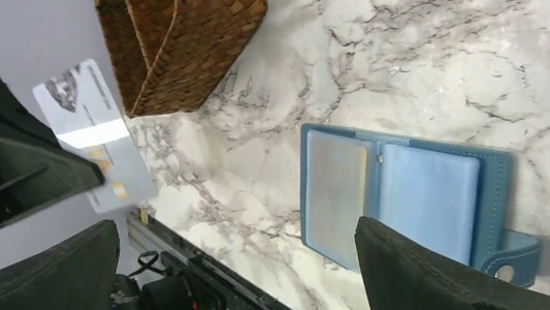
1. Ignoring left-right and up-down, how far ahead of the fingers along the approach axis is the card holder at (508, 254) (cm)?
1.0
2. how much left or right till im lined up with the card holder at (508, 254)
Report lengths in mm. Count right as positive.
126
